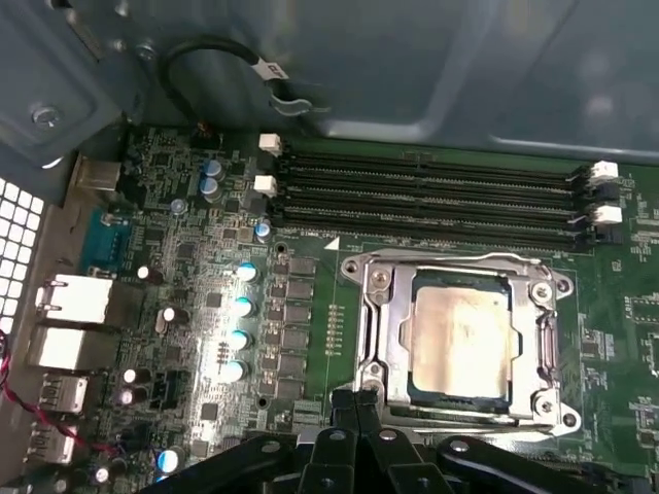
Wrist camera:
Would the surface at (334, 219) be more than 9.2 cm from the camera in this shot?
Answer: yes
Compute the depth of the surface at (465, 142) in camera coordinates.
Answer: approximately 19.3 cm
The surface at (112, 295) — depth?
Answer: approximately 15.3 cm
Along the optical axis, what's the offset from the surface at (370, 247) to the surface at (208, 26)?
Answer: approximately -4.5 cm
